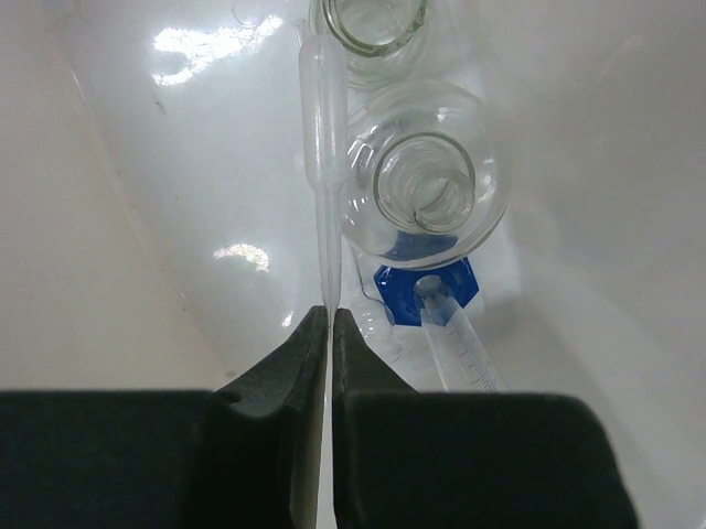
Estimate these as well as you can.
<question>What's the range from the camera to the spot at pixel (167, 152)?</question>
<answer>22.0cm</answer>
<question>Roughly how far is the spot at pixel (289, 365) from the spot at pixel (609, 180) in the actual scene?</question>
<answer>11.7cm</answer>
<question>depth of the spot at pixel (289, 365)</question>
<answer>9.2cm</answer>
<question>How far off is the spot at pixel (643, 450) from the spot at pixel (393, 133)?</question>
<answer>15.0cm</answer>
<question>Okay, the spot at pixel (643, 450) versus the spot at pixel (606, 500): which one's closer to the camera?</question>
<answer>the spot at pixel (606, 500)</answer>
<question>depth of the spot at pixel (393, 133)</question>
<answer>16.9cm</answer>
